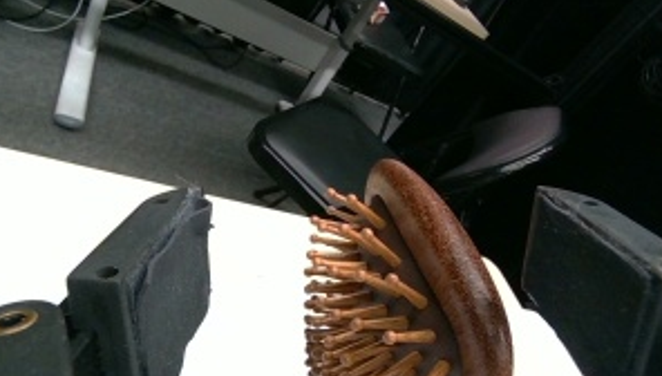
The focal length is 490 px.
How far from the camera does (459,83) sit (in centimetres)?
135.3

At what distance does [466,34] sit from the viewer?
1.149 m

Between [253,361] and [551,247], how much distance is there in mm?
258

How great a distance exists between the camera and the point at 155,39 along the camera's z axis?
1.830 m

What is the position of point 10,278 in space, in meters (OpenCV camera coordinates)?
(-0.177, 0.050, 0.266)

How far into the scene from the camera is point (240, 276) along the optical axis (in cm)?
36.1

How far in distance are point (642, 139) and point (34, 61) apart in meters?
1.633

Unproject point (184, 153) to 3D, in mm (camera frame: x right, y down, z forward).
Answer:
(-437, -102, 1464)

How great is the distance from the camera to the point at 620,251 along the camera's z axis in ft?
0.260

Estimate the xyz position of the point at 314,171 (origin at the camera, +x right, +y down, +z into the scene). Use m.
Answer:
(-0.033, -0.032, 0.961)

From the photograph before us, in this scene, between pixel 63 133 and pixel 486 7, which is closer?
pixel 63 133

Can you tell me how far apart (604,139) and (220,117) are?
119.0 cm

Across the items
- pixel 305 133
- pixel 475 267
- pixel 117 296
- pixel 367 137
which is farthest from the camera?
pixel 367 137

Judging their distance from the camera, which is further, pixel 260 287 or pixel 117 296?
pixel 260 287

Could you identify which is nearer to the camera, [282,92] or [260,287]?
[260,287]

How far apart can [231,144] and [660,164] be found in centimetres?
122.3

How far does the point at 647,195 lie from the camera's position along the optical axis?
1160mm

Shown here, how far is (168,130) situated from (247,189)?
0.969ft

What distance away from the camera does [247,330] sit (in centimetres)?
32.9

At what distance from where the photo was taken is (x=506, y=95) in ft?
4.228

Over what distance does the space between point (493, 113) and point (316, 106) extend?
510mm

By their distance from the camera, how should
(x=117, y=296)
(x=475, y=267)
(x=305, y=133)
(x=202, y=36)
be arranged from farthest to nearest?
(x=202, y=36)
(x=305, y=133)
(x=475, y=267)
(x=117, y=296)

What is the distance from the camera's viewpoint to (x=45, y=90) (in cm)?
133.9
